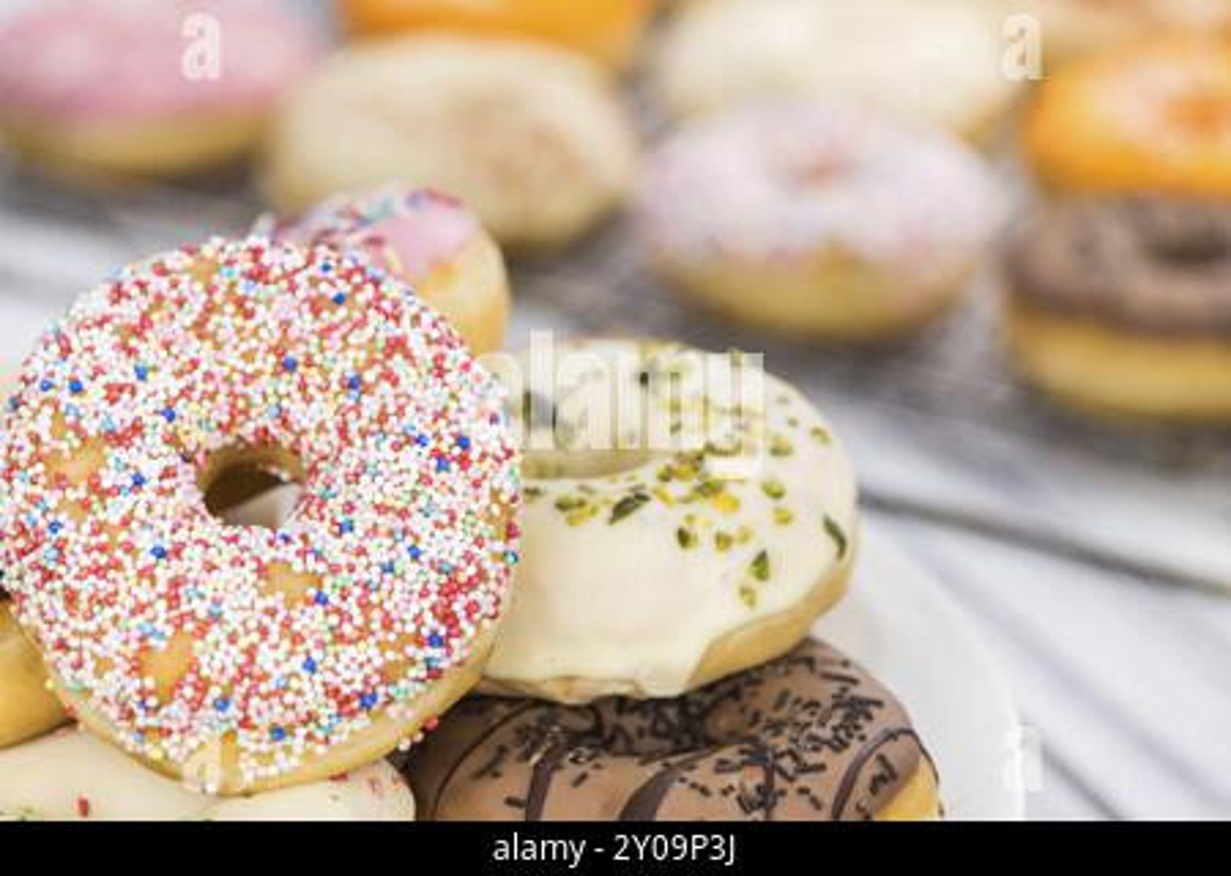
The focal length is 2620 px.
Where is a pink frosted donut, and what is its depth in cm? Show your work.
Location: (819, 217)
Edge pixels: (641, 203), (997, 231)
Size in the image = √((997 − 641)² + (231 − 203)²) = 357 px
Physical size ≈ 8.5 cm
Distance from the camera = focal length × physical size / size in the image = 2620 × 8.5 / 357 = 62.4 cm
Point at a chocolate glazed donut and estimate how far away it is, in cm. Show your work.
Location: (685, 754)
Edge pixels: (406, 770), (920, 743)
Size in the image = √((920 − 406)² + (770 − 743)²) = 515 px
Physical size ≈ 7.6 cm
Distance from the camera = focal length × physical size / size in the image = 2620 × 7.6 / 515 = 38.7 cm
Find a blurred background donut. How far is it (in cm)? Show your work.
Location: (460, 132)
Edge pixels: (280, 119), (633, 149)
Size in the image = √((633 − 280)² + (149 − 119)²) = 354 px
Physical size ≈ 8.9 cm
Distance from the camera = focal length × physical size / size in the image = 2620 × 8.9 / 354 = 65.9 cm
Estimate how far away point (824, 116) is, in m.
0.660
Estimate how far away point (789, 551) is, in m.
0.404
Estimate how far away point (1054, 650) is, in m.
0.518
